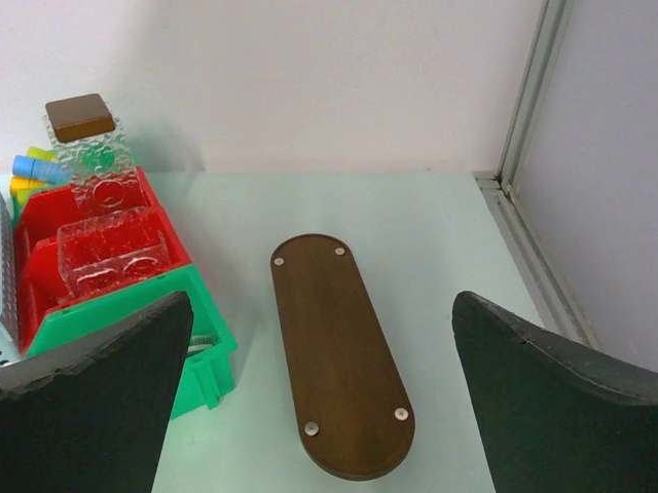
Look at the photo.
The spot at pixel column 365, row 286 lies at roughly 506 millimetres from the camera.
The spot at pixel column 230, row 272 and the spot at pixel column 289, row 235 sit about 102 millimetres from each other.
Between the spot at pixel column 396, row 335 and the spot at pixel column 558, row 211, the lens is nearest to the spot at pixel column 396, row 335.
